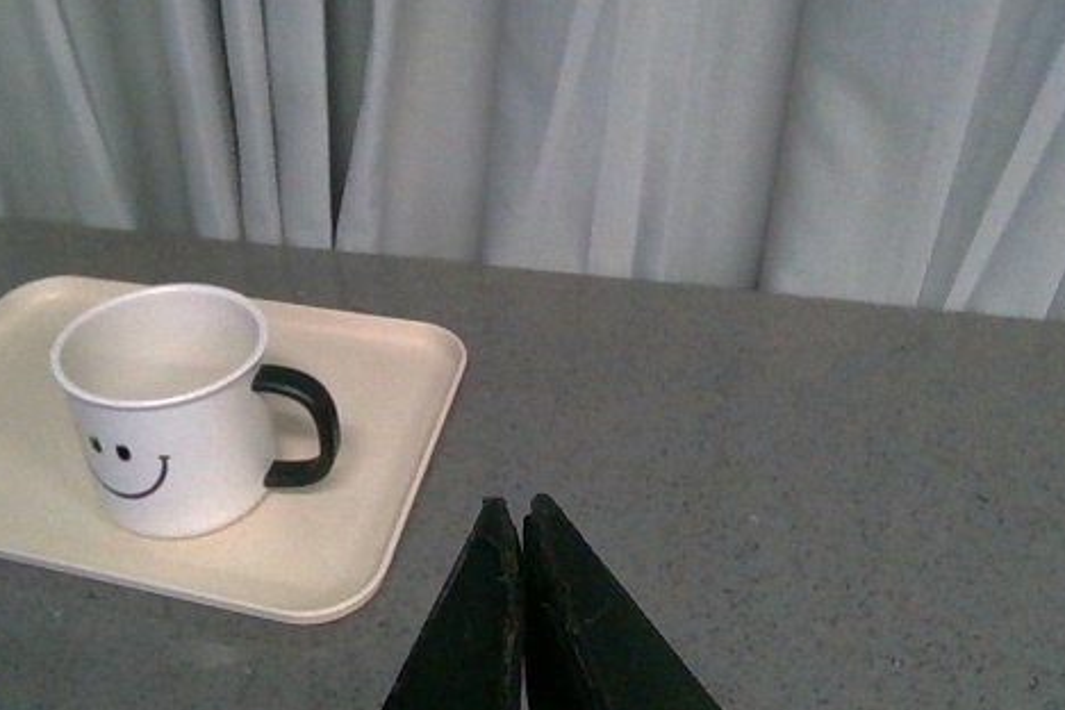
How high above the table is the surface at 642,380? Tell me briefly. Its height is 0.000 metres.
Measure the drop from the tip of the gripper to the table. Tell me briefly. The tips are 0.242 metres up.
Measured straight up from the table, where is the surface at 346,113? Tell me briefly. Its height is 0.104 metres.
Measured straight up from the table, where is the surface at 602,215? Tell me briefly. It's 0.053 metres up.
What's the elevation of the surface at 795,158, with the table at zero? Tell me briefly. It's 0.099 metres up.
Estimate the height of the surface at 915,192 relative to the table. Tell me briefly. It's 0.091 metres up.
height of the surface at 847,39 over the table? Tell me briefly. Its height is 0.178 metres.
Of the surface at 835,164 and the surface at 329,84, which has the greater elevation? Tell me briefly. The surface at 329,84 is higher.
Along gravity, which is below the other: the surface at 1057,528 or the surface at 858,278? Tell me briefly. The surface at 1057,528 is lower.
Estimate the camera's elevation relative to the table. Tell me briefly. It's 0.314 metres up.
